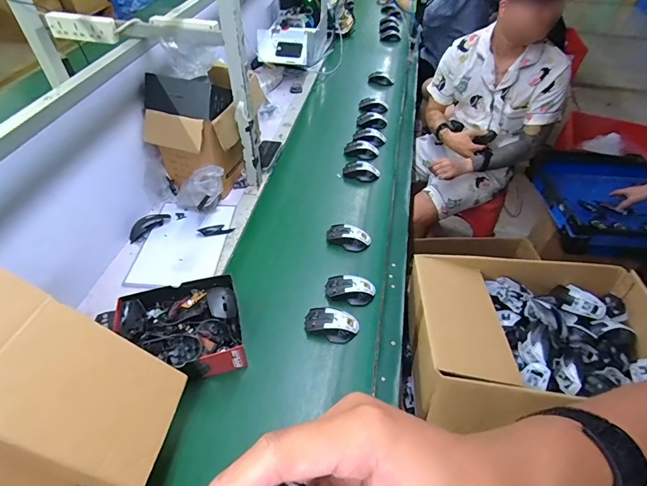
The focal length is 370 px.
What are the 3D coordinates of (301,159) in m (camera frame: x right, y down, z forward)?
(-0.075, -0.284, 1.275)

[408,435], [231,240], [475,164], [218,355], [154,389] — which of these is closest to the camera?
[408,435]

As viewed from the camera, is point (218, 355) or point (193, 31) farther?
point (193, 31)

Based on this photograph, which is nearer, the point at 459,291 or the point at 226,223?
the point at 459,291

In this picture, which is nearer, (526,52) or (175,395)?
(175,395)

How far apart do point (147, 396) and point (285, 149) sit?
36.03 inches

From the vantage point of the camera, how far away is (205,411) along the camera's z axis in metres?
0.708

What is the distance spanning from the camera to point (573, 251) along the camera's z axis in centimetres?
143.9

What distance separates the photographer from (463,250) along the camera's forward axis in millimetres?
1495

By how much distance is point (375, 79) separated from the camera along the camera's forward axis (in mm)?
1711

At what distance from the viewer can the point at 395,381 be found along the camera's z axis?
0.756 meters

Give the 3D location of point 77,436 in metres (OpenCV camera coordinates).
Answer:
(-0.325, 0.255, 0.491)

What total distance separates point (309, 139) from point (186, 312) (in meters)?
0.822

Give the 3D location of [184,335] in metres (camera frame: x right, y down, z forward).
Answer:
(-0.268, 0.177, 0.717)

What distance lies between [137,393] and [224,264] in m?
0.425

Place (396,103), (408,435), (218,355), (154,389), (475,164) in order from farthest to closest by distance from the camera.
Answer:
1. (396,103)
2. (475,164)
3. (218,355)
4. (154,389)
5. (408,435)

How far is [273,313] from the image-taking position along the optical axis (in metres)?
0.897

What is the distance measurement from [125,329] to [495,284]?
86.4cm

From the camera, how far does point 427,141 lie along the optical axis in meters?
1.582

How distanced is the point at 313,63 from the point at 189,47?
36.46 inches

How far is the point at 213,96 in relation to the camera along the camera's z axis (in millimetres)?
937

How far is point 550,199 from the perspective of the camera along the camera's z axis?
141.3cm

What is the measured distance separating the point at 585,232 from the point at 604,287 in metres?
0.450
